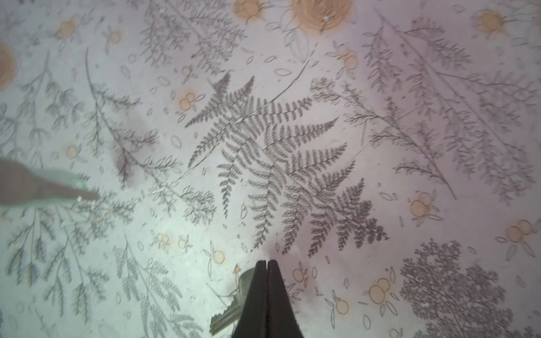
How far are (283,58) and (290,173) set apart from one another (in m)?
0.079

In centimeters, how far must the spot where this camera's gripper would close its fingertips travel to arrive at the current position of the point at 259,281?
1.8

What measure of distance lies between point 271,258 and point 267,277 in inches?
2.09

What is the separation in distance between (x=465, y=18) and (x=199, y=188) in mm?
222

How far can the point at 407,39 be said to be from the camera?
0.447ft

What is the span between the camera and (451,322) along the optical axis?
0.121 m

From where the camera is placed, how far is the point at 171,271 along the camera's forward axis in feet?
0.438

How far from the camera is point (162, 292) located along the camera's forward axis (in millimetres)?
133

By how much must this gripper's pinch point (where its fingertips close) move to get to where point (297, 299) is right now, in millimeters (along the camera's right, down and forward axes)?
(21, 35, 33)

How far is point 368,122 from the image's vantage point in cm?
13.3

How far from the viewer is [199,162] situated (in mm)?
138

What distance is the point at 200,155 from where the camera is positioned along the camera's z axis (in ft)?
0.455

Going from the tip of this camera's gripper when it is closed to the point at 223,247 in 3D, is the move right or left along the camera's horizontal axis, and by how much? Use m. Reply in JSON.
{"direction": "left", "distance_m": 0.029}

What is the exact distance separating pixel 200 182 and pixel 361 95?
130mm

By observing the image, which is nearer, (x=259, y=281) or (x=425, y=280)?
(x=259, y=281)

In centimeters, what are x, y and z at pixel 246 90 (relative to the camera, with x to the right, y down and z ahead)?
(-1.5, -5.1, 14.0)

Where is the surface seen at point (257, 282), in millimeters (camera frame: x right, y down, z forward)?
(-4, 45, 77)

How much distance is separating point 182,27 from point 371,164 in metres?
0.171

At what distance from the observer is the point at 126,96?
0.145m

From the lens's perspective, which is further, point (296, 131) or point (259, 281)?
point (296, 131)

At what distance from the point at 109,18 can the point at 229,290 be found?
217mm

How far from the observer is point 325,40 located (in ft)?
0.458

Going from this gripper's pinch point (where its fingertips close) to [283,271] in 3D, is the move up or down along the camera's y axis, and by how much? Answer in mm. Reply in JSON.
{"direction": "down", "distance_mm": 18}

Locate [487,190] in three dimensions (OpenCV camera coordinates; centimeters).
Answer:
(14.7, 1.6, 12.6)

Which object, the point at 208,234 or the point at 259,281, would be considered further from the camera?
the point at 208,234
